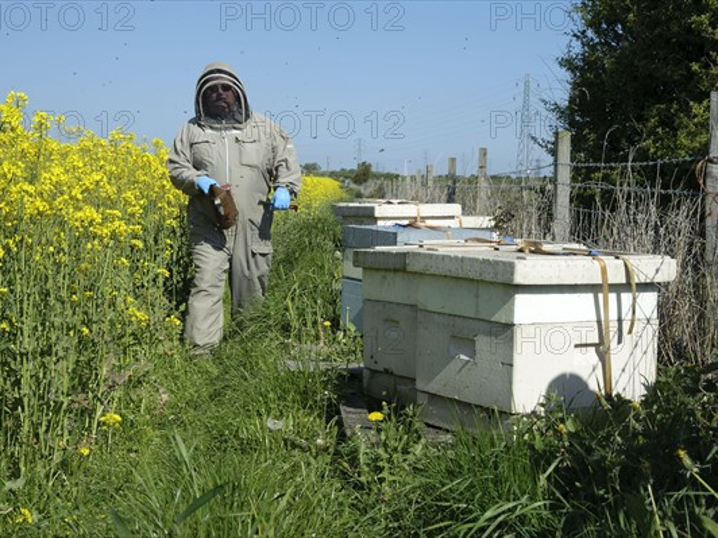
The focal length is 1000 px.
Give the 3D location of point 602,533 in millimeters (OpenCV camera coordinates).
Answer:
(779, 846, 3210)

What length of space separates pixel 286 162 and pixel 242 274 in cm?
99

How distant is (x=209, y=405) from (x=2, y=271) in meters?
1.61

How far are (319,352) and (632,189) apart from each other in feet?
7.58

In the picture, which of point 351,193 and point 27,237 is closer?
point 27,237

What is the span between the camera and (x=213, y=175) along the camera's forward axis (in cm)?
774

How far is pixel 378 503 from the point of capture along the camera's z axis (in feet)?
13.1

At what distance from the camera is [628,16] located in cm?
986

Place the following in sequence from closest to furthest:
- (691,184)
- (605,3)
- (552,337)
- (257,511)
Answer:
1. (257,511)
2. (552,337)
3. (691,184)
4. (605,3)

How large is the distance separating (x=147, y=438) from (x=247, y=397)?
620 millimetres

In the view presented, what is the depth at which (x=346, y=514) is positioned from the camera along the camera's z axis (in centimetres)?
383

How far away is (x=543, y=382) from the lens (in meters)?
4.21

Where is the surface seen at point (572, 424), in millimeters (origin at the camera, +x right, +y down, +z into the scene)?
(786, 570, 3689)

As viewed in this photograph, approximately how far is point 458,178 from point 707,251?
658 inches

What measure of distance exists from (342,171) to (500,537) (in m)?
69.7

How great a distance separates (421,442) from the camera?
421 centimetres

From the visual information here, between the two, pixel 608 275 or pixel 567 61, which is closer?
pixel 608 275

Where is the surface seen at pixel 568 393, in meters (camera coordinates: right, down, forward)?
(0.90, 0.53, 4.31)

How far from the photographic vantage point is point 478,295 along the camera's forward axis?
14.1 ft

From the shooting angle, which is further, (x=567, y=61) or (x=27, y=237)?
(x=567, y=61)

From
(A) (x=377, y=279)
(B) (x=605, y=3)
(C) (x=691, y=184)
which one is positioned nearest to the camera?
(A) (x=377, y=279)

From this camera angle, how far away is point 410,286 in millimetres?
4822

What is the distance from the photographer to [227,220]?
7.52m
